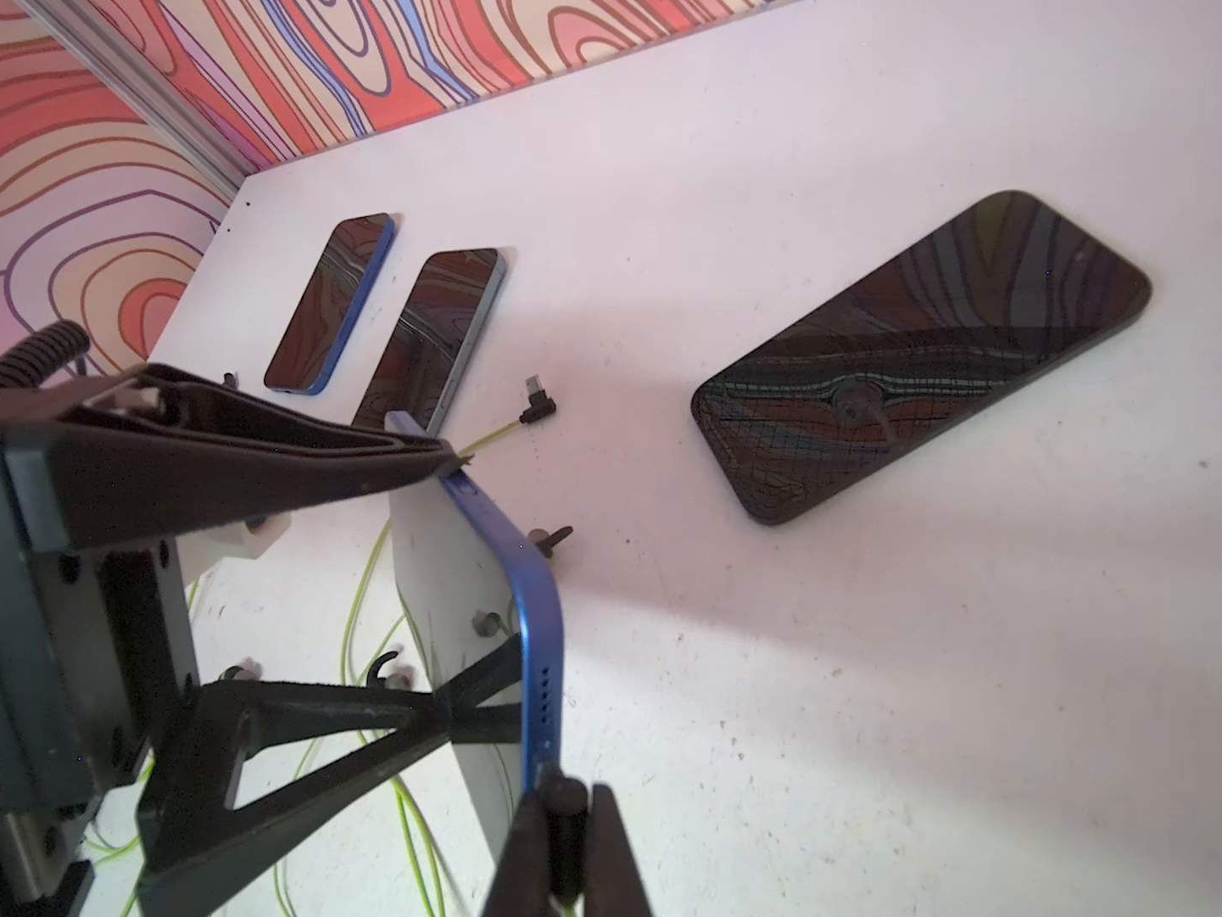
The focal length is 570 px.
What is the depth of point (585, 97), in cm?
40.3
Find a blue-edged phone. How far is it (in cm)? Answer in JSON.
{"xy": [359, 238], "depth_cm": 45.1}
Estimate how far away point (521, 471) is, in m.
0.30
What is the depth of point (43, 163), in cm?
54.9
